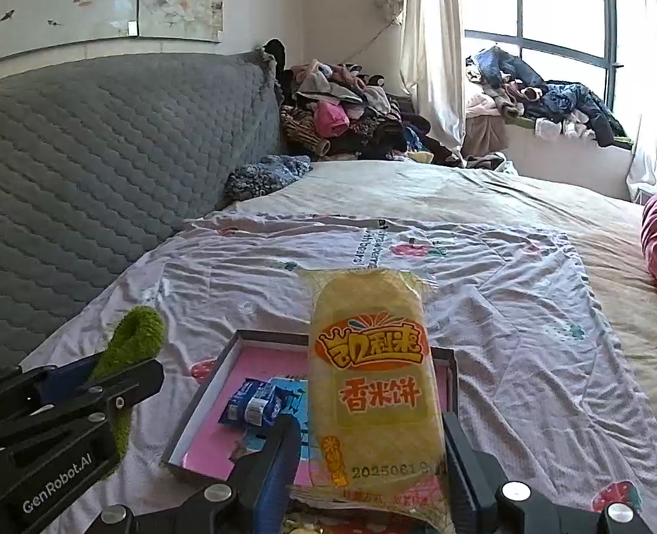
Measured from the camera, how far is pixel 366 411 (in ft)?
0.315

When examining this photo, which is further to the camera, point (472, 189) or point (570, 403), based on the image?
point (472, 189)

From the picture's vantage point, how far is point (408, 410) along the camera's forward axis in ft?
0.309

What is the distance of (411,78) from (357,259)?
6.647ft

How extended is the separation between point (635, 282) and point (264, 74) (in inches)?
66.82

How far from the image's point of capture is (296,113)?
5.802ft

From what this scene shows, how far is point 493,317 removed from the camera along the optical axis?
50.6 centimetres

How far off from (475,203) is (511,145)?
67.56 inches

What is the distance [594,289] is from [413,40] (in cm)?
218.7

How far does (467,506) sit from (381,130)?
1.904 metres

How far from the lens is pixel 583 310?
516mm

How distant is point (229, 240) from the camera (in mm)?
852

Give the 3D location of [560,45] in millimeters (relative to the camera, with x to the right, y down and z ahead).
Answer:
(1941, -2121, 2329)

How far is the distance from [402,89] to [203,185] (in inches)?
67.11

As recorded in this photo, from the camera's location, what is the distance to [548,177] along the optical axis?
2331mm

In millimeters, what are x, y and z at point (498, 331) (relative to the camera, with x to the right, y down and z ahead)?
(244, 89, 479)

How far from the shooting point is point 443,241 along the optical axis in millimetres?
781

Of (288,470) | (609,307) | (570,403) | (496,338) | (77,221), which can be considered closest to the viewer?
(288,470)

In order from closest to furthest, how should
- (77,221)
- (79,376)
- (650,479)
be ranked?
(79,376) < (650,479) < (77,221)

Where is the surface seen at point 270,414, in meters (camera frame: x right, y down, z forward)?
(-0.069, 0.165, 0.386)

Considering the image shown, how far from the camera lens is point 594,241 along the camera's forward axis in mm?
792

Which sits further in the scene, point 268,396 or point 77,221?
point 77,221

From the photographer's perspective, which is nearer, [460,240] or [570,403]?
[570,403]
